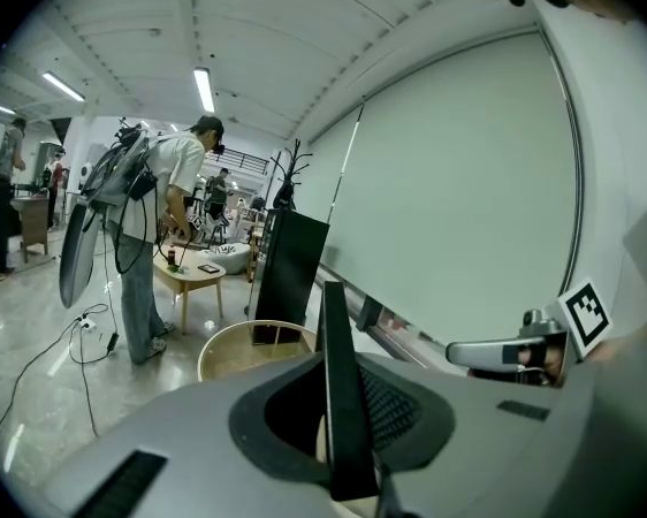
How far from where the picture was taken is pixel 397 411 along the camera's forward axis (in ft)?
0.176

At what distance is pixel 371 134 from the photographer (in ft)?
4.423

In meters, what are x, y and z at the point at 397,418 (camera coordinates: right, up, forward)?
(0.030, -0.068, 0.053)

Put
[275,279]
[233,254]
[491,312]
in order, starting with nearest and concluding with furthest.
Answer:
1. [491,312]
2. [275,279]
3. [233,254]

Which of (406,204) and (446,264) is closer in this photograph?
(446,264)

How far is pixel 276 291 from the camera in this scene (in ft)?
3.986

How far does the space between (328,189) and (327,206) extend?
0.226 m

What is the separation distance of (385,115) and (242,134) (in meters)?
3.766

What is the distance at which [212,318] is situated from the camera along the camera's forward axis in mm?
1399

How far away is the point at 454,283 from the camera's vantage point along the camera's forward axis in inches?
24.87

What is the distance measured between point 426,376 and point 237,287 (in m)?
2.403

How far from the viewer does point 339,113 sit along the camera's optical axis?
1.964 metres

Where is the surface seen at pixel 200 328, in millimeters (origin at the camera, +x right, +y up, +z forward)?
(-1016, -554, 1220)

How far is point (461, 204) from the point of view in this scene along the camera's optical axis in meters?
0.650

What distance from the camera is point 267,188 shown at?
6.563 metres

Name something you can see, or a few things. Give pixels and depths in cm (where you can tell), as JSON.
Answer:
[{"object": "low coffee table", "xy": [191, 274], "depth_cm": 113.8}, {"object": "person", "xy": [138, 276]}]

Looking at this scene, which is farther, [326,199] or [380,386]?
[326,199]

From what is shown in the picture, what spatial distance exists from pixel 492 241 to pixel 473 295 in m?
0.234
